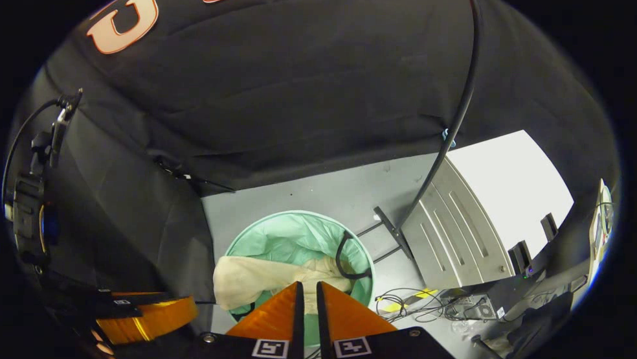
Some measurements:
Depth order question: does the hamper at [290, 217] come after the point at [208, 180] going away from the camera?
no
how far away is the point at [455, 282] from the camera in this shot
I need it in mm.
About 483 millimetres.
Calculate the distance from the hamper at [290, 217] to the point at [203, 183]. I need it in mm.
My estimate is 745 millimetres.
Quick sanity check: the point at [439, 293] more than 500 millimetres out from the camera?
yes
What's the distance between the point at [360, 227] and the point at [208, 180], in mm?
Somewhere around 861 millimetres.
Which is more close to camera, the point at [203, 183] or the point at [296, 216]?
Going with the point at [296, 216].
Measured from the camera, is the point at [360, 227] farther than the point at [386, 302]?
yes
